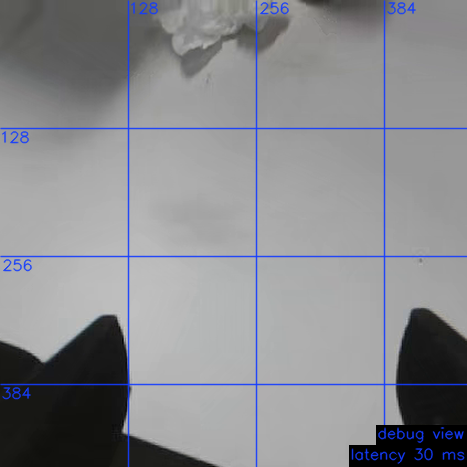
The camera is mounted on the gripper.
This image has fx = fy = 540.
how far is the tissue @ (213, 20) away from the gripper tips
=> 33.4 cm
